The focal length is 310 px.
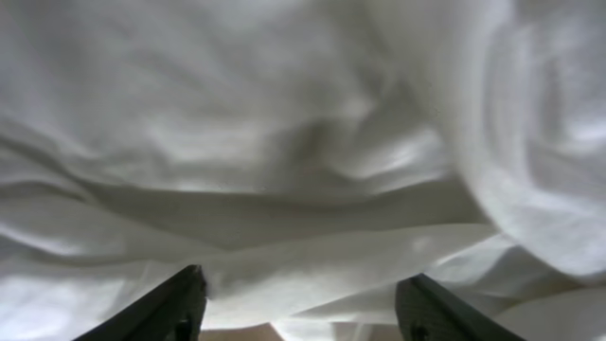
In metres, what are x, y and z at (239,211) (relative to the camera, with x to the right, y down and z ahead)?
(-0.021, 0.015, 0.106)

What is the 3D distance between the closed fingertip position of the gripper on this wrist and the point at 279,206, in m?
0.025

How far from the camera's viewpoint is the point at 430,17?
68 millimetres

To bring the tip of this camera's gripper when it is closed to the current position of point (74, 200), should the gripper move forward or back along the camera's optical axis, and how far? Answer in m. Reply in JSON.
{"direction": "forward", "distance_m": 0.017}

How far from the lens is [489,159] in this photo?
8.2 cm

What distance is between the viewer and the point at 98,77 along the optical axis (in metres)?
0.094

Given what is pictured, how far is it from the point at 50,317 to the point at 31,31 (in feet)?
0.331

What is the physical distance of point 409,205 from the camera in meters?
0.093

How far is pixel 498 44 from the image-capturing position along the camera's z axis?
0.068m

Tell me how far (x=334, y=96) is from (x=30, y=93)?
3.98 inches

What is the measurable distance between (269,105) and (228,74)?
0.046 feet

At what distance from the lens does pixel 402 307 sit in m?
0.091

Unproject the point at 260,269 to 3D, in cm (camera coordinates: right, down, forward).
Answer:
(-1.2, 3.1, 9.4)

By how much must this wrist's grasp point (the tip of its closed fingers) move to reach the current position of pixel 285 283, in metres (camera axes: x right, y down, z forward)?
(-0.004, -0.001, -0.003)

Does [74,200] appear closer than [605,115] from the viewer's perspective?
No

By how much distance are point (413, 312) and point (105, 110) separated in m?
0.112

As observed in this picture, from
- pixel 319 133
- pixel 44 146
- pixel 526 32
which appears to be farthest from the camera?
pixel 44 146

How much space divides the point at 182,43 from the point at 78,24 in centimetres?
3.1

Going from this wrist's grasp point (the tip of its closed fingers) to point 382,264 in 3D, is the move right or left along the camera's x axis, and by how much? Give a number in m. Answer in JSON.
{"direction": "right", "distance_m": 0.024}

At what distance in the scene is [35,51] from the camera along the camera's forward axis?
0.093 metres

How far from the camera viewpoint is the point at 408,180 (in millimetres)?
90

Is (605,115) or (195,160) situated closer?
(605,115)

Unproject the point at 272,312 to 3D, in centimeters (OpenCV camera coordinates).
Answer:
(-0.9, 4.5, 9.7)

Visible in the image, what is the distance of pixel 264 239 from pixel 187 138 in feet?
0.135

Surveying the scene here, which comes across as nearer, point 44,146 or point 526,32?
point 526,32

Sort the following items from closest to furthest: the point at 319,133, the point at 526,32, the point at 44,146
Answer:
the point at 526,32 → the point at 319,133 → the point at 44,146

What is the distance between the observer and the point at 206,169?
0.342 feet
